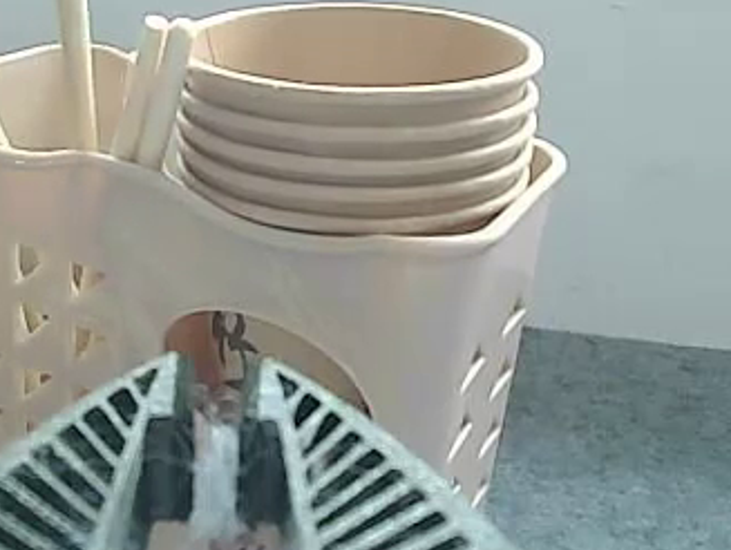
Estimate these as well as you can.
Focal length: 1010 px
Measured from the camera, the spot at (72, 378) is 0.231 m away.
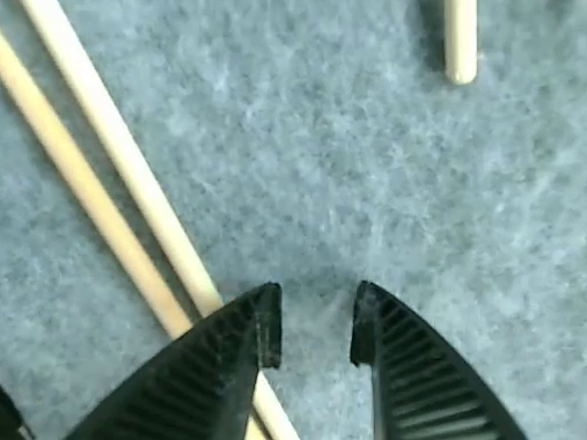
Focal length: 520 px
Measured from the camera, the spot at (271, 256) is 0.122 m away.
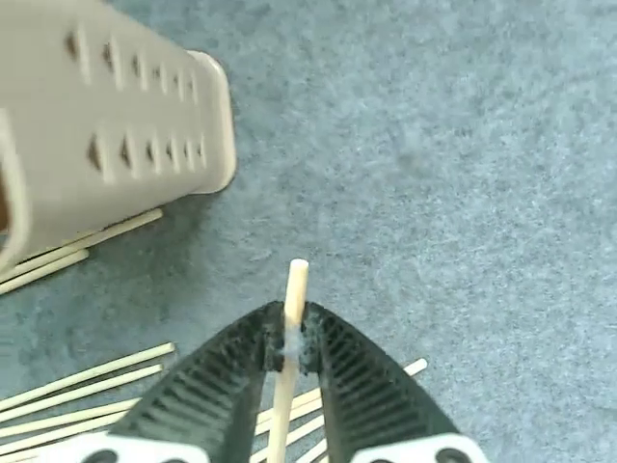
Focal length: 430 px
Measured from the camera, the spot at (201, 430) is 0.081 m away.
